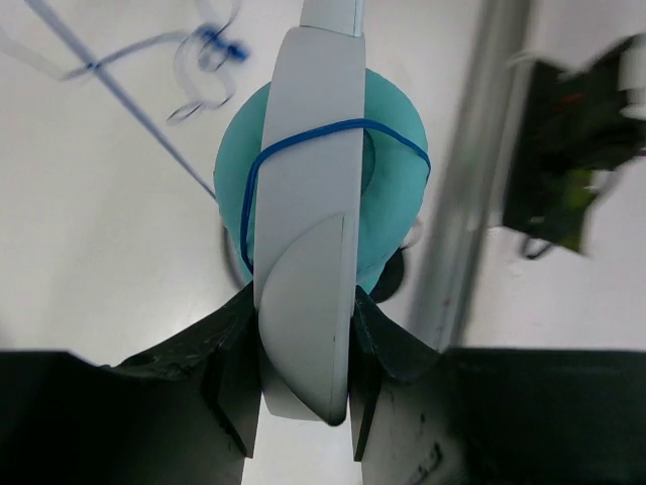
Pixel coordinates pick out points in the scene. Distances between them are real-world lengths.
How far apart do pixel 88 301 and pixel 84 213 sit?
0.077 meters

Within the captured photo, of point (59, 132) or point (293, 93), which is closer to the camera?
point (293, 93)

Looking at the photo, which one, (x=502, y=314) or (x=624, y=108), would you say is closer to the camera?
(x=624, y=108)

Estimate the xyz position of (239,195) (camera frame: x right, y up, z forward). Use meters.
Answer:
(-0.027, 0.017, 0.131)

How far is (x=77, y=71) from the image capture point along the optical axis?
0.354 m

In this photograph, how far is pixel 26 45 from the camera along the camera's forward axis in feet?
1.139

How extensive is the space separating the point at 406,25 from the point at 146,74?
0.897 feet

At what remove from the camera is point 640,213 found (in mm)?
470

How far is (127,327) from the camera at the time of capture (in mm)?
347

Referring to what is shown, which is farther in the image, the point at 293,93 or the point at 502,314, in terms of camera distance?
the point at 502,314

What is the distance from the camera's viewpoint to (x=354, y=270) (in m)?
0.108

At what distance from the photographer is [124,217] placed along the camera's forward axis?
35.3cm

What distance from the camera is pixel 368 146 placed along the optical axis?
138 millimetres

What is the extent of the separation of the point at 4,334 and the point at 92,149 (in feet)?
0.568

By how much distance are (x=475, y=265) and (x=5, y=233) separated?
44.1 cm

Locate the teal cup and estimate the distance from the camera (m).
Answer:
(394, 202), 0.133 m

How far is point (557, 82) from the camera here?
446 mm

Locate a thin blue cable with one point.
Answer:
[303,139]

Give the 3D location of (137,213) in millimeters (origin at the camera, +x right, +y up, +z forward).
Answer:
(-167, 29, 356)
